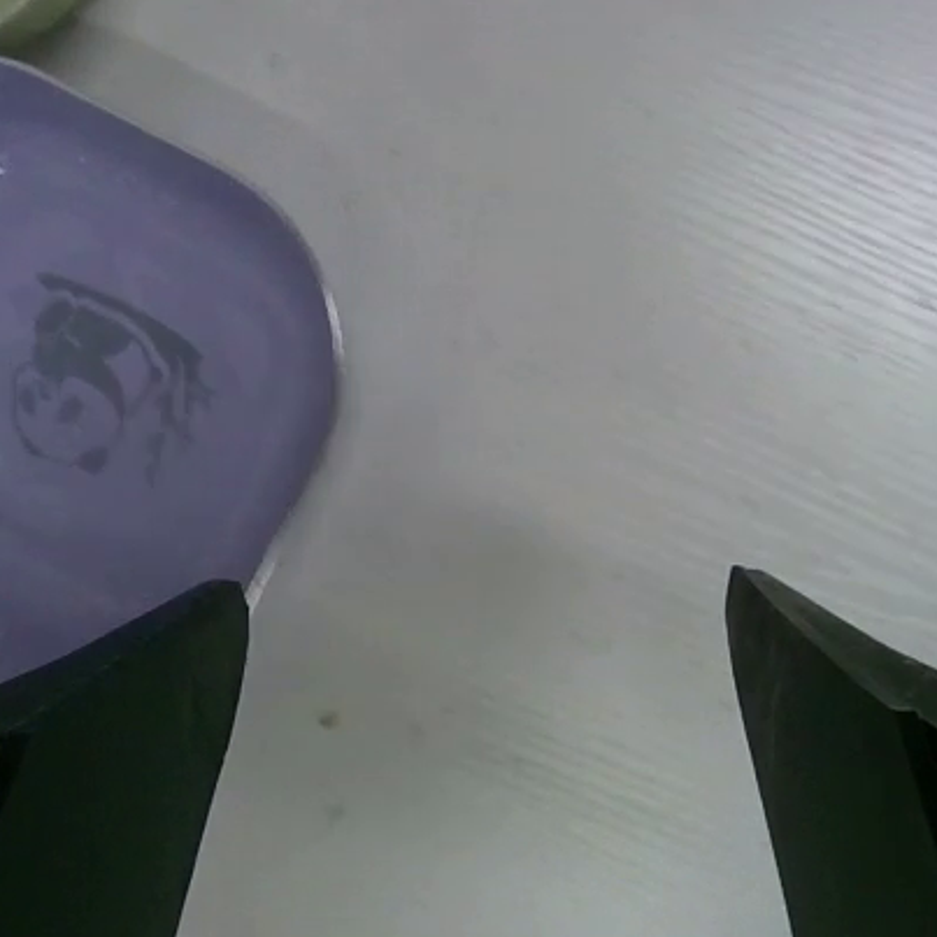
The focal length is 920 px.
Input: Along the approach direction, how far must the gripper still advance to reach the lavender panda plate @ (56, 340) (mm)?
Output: 106
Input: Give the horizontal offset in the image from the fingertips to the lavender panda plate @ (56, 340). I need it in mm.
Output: 119 to the left
